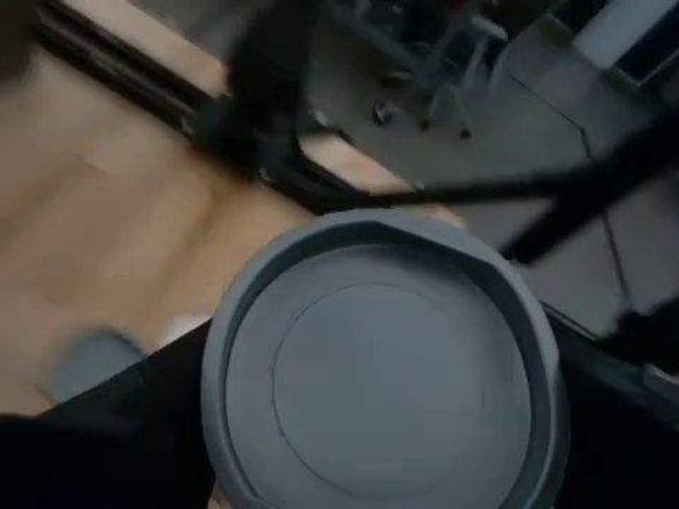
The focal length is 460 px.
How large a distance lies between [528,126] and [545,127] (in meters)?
0.34

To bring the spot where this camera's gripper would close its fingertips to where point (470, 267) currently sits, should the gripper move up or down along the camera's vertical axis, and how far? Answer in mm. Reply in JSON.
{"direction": "up", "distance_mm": 17}

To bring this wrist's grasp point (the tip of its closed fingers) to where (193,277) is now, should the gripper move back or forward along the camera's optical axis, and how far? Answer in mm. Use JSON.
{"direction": "forward", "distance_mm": 339}

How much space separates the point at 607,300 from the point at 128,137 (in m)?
3.01

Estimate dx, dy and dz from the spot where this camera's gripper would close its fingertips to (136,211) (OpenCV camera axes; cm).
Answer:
(-21.5, -6.4, 35.1)

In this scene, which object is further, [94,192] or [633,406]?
[94,192]

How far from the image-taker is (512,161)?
3403 millimetres

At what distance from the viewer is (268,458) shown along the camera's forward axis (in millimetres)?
82

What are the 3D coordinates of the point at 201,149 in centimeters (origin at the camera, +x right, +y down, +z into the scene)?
(-16.9, -12.9, 56.0)

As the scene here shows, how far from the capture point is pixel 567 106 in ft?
15.83

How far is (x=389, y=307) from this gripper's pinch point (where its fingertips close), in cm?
1.8

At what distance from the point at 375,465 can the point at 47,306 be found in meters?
0.37

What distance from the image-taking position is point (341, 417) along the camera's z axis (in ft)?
0.28

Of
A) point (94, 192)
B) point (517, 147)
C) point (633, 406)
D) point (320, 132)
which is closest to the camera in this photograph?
point (633, 406)

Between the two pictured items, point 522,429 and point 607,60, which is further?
point 607,60

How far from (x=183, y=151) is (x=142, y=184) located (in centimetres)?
7.9

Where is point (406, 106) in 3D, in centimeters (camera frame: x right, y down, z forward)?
(44.1, -97.4, 303.0)

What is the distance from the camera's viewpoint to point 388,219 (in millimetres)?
94

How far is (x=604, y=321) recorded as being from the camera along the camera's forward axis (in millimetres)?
2638

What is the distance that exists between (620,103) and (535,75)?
1486 millimetres

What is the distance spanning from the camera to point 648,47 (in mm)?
5122

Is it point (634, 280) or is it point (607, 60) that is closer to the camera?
point (634, 280)

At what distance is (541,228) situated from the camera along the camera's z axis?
54.0cm

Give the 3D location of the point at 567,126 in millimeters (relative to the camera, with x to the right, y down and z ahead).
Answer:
(2312, -1296, 4641)

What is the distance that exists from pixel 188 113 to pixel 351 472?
1.835 feet

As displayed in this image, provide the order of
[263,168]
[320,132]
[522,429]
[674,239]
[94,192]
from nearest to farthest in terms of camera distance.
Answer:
[522,429] → [94,192] → [263,168] → [320,132] → [674,239]

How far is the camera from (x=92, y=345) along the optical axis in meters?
0.32
